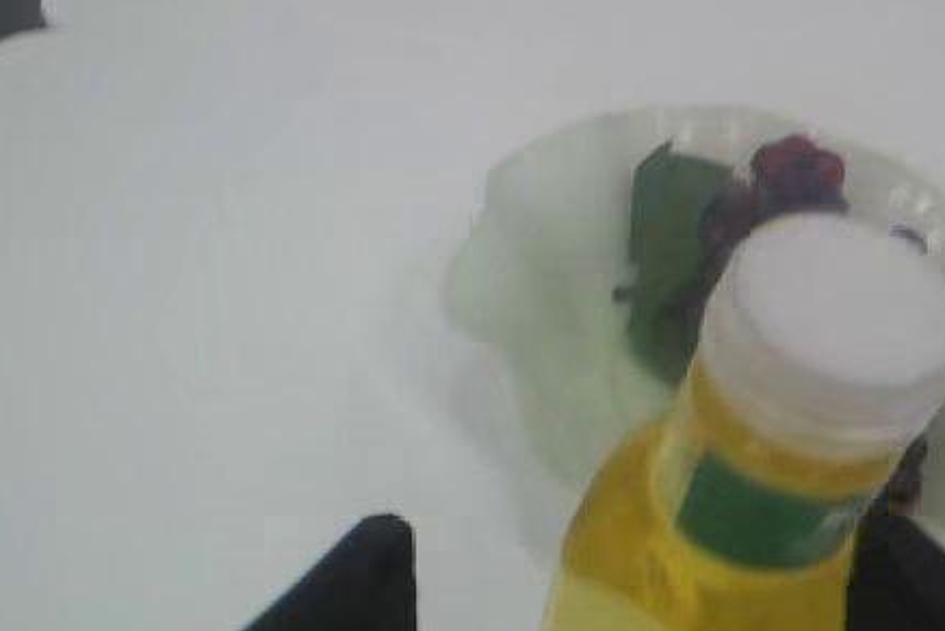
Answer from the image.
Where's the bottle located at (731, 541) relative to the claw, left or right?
right

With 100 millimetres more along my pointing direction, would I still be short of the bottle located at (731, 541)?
Nope.

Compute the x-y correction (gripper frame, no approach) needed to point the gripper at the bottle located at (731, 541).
20 millimetres to the right, 39 millimetres down.

